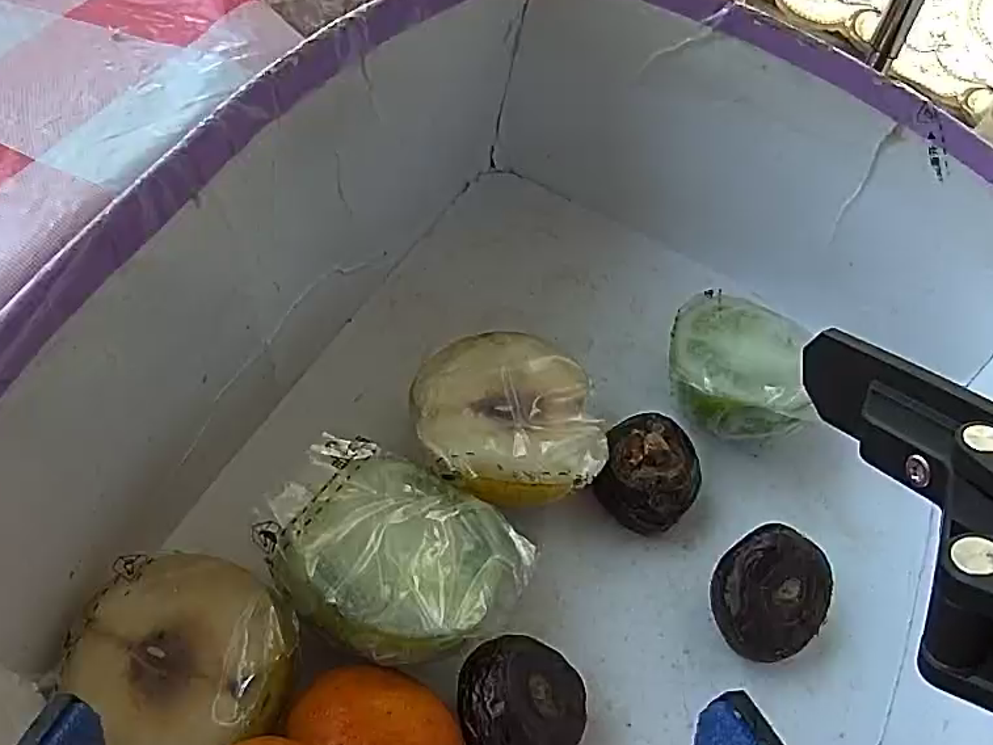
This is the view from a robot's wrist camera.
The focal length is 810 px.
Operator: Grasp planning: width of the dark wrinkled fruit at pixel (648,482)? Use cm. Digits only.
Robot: 3.6
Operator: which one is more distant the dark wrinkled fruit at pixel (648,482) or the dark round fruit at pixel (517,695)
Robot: dark wrinkled fruit
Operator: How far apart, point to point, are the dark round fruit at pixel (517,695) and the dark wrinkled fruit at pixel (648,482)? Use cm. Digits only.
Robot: 8.6
